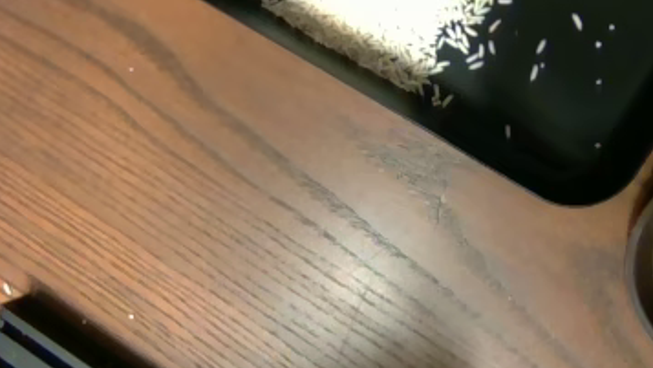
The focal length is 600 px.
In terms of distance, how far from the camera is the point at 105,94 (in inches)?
12.36

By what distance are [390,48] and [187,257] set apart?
14.6 cm

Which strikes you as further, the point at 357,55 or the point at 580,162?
the point at 357,55

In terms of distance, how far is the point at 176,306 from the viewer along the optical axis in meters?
0.315

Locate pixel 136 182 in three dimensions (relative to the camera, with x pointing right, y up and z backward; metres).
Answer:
(-0.096, 0.001, -0.314)

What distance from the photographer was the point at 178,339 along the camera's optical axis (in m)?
0.316

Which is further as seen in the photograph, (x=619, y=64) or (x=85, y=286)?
(x=85, y=286)

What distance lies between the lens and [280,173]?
0.291 metres

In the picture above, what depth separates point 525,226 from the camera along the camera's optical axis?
0.260 meters

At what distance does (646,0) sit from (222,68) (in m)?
0.192

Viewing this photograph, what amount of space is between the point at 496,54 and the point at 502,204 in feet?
0.217

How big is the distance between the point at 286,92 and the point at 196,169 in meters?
0.061

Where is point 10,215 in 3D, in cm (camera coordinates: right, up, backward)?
(-17.1, -1.7, -33.8)

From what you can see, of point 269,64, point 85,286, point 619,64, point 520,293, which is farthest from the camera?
point 85,286

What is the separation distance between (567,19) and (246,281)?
194mm

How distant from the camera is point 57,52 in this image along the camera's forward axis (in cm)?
31.9

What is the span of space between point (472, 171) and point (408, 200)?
3.2 cm

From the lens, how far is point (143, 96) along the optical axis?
0.308 meters

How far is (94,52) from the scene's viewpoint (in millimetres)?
313

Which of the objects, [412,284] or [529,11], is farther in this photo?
[412,284]

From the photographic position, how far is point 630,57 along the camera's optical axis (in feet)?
0.780

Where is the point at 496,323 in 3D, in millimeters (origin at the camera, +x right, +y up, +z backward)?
(79, -64, -268)

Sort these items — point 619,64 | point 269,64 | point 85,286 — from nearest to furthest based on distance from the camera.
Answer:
1. point 619,64
2. point 269,64
3. point 85,286
